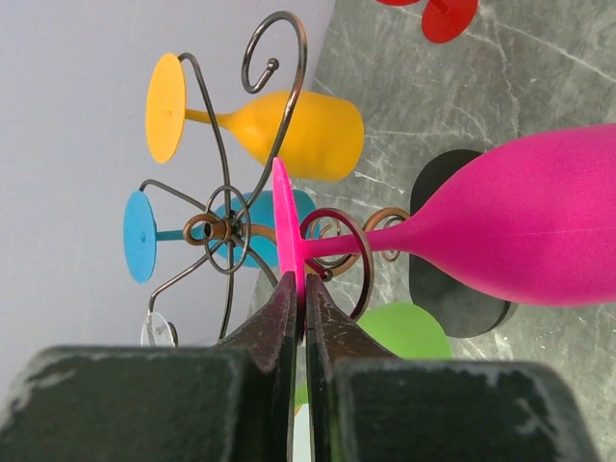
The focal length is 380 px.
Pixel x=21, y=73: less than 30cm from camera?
No.
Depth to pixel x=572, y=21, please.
37.4cm.
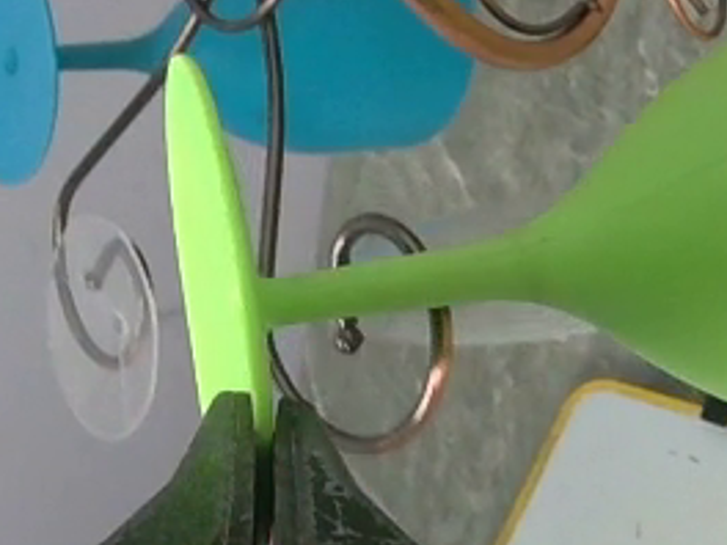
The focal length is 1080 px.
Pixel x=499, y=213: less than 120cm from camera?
Yes.
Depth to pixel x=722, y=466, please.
48.7cm.
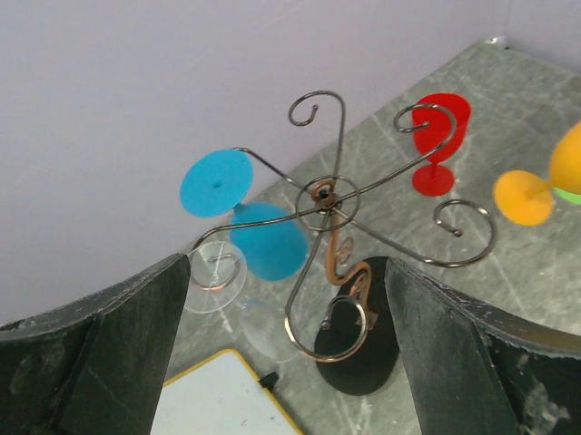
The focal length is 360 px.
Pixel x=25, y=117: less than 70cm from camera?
Yes.
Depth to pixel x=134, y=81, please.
48.9cm.
